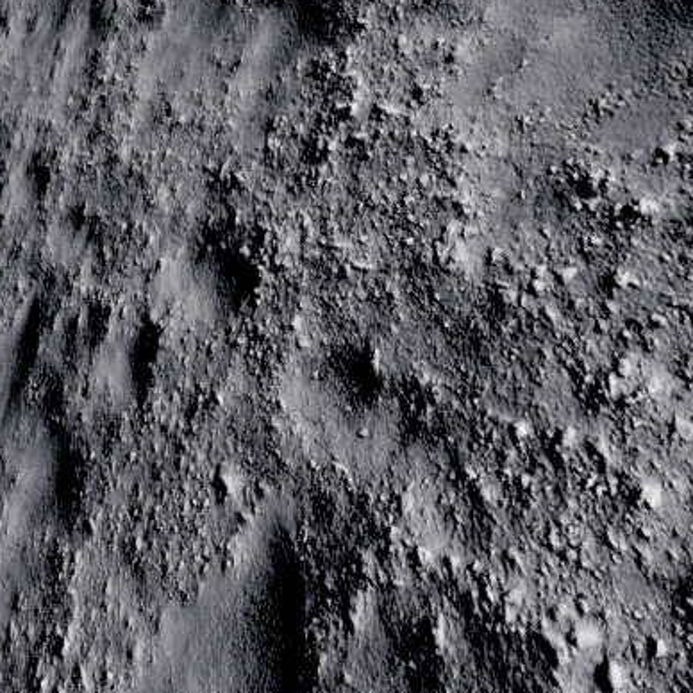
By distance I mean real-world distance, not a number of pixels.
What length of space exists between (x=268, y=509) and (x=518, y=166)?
228 centimetres

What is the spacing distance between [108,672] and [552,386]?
316 cm

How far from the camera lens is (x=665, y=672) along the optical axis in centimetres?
202

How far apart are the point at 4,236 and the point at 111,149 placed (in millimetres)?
2043

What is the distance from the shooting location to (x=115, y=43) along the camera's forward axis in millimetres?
6586

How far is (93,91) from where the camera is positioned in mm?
6510

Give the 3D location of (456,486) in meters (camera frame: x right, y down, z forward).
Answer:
(0.50, 0.64, 2.64)

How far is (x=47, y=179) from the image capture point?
6.49m

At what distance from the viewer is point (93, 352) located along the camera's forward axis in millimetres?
4789

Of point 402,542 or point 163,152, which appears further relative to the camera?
point 163,152

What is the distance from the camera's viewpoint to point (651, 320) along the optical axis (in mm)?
2400

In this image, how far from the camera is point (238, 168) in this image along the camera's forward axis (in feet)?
14.4

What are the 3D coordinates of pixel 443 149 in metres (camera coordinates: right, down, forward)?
(0.56, -1.14, 3.30)

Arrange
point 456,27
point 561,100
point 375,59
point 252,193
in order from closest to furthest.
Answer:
point 561,100, point 456,27, point 375,59, point 252,193

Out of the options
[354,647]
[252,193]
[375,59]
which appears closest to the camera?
[354,647]

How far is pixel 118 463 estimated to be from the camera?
162 inches

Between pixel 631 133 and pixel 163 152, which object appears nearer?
pixel 631 133

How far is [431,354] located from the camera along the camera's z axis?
2929 millimetres

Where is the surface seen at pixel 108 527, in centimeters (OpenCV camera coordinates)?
(-167, 126, 396)

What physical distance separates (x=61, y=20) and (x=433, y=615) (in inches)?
360

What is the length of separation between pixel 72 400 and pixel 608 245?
4.19 m

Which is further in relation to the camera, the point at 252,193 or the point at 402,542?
the point at 252,193

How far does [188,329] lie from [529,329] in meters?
2.48
